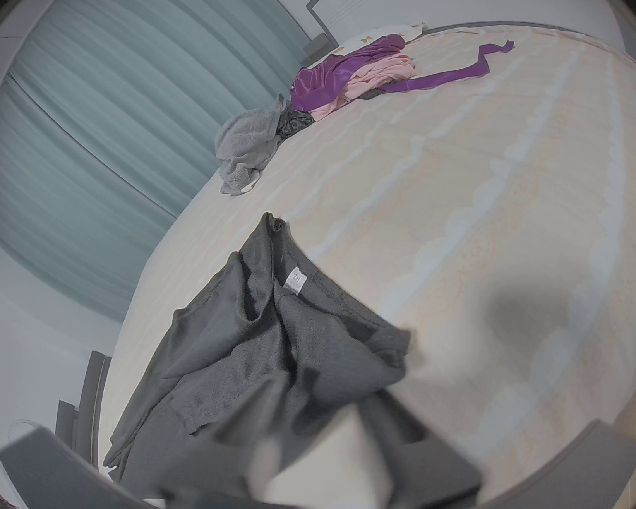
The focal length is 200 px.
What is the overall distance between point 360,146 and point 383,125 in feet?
0.145

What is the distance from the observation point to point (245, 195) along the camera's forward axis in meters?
0.372

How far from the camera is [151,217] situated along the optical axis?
1.343 metres

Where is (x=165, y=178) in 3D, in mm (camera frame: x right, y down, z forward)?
(-1151, -596, 1247)

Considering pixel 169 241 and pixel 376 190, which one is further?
pixel 169 241

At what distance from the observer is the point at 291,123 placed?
1.415 ft

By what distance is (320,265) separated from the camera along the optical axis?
0.498 feet

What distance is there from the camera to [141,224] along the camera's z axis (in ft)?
4.344

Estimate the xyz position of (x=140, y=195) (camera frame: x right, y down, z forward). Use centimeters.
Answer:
(-138.0, -48.9, 121.6)

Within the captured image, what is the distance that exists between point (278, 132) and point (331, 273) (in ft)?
1.486

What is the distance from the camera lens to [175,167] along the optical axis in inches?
48.78

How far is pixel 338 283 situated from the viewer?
0.442 ft

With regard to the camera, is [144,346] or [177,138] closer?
[144,346]

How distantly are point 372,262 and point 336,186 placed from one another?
4.15 inches

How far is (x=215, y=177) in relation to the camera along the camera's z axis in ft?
3.093

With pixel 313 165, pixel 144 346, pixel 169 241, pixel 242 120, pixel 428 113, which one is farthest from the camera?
pixel 169 241

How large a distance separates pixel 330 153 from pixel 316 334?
229 millimetres

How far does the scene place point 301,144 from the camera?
35.4 cm

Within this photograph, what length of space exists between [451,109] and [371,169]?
0.120 meters

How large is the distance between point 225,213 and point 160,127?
1388 mm

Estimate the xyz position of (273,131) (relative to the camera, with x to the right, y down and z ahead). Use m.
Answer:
(-0.103, -0.291, 0.431)

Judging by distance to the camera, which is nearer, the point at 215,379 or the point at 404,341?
the point at 404,341

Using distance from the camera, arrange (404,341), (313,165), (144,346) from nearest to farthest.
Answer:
(404,341) → (313,165) → (144,346)
